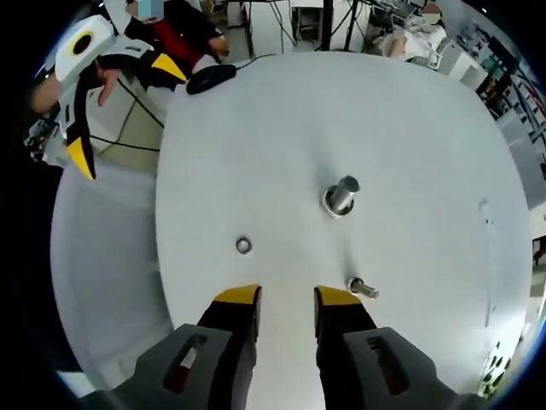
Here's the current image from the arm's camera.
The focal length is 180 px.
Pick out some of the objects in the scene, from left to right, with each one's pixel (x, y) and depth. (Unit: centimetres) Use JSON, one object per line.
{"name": "black computer mouse", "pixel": [209, 77], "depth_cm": 27.4}
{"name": "small metal bolt", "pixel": [244, 246], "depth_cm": 20.8}
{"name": "large metal bolt", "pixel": [355, 285], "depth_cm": 17.2}

